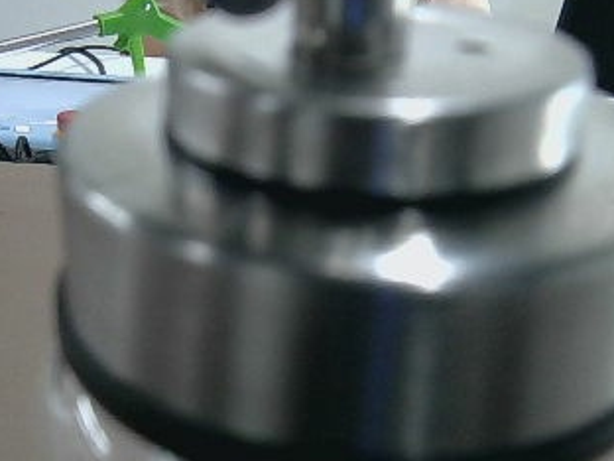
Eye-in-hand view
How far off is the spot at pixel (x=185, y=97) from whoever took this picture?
It's about 14.5 in away.
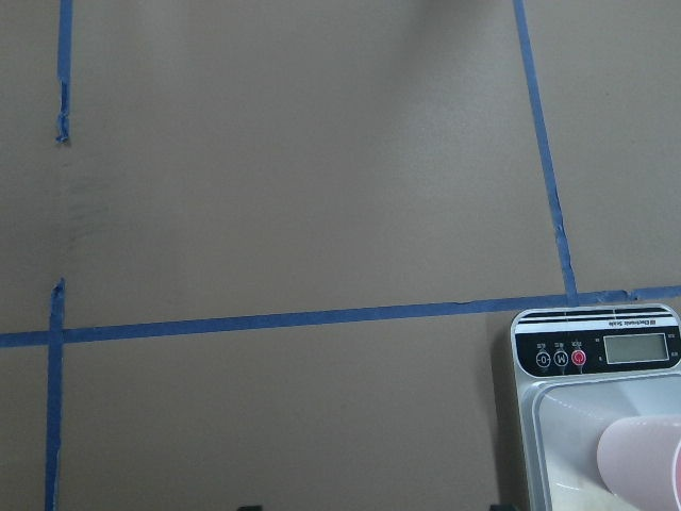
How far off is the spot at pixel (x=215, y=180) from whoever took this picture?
It's about 15.5 in away.
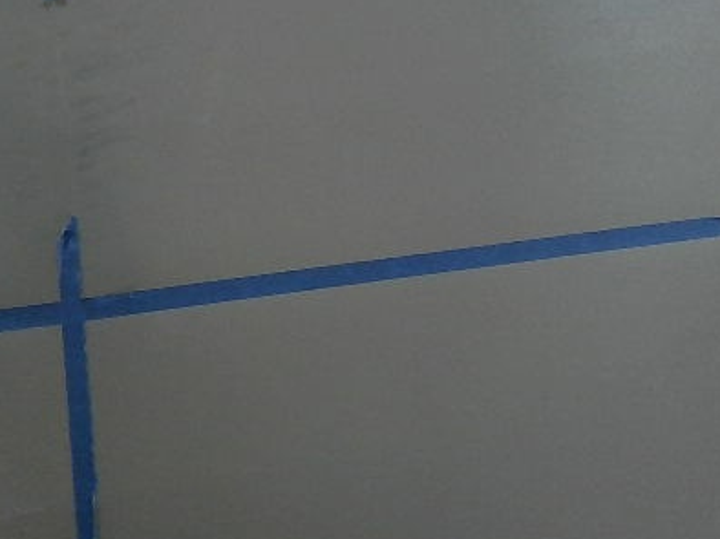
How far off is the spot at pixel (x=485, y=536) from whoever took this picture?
It's about 14.8 in away.
